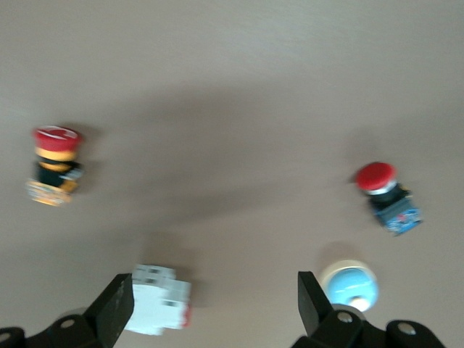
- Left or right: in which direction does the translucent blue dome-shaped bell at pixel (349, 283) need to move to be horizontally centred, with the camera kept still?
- left
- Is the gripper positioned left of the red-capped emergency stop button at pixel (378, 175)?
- yep
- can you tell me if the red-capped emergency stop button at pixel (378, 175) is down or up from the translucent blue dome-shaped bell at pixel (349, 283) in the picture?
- up
